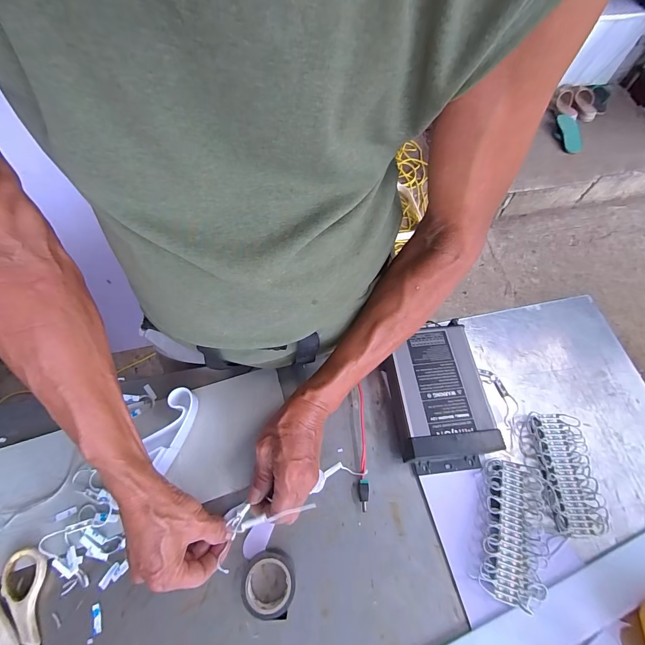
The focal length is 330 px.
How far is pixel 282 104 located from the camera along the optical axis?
183 millimetres

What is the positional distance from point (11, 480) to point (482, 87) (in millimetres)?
611

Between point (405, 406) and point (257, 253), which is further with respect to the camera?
point (405, 406)

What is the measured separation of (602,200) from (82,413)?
2.195 meters

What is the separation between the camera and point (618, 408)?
471mm

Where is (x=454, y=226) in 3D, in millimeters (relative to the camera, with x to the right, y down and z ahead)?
(117, -85, 298)

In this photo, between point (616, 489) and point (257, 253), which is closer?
point (257, 253)

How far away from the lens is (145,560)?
30.3 centimetres

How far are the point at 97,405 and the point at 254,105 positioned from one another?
27.7 cm

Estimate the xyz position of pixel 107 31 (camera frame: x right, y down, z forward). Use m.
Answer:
(-0.097, -0.131, 0.149)

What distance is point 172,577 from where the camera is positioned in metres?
0.311

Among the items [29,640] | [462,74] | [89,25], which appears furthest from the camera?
[29,640]

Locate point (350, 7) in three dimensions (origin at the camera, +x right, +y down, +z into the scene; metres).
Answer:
(0.013, -0.144, 0.152)

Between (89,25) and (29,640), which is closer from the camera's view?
(89,25)

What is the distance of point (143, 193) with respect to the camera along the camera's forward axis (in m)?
0.229

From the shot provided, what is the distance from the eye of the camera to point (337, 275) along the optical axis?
298mm

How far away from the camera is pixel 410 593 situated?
370mm

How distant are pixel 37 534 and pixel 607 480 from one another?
0.686 metres

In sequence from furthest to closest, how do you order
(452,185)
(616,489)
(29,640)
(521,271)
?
(521,271) > (616,489) > (29,640) > (452,185)

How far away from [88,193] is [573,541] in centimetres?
59.0

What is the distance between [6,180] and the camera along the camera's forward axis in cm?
24.1

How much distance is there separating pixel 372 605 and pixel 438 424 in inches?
8.16

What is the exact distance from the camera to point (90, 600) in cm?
35.5
